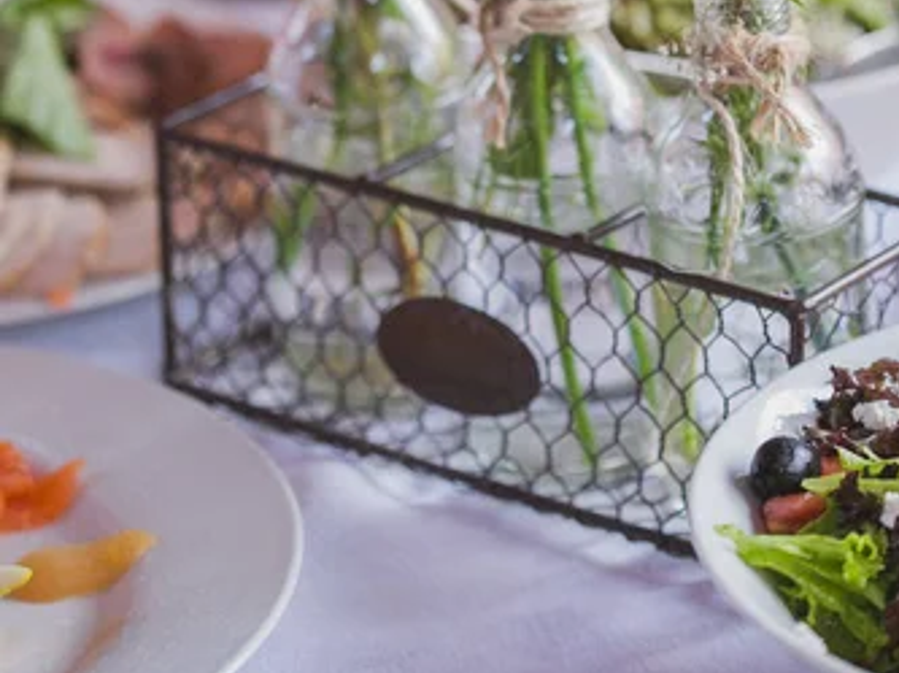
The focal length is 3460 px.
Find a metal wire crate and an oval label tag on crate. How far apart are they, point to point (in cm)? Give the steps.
Metal wire crate: at (479, 325), depth ~ 94.1 cm
Oval label tag on crate: at (457, 358), depth ~ 95.0 cm
Offset across the image ~ 1.2 cm
Depth offset = 95.0 - 94.1 = 0.9 cm
Distance = sqrt(offset across the image**2 + depth offset**2) = sqrt(1.2**2 + 0.9**2) = 1.5 cm
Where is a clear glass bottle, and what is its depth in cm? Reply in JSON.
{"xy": [562, 185], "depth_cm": 94.7}
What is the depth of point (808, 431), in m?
0.84
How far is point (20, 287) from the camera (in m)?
1.06
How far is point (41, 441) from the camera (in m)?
0.96
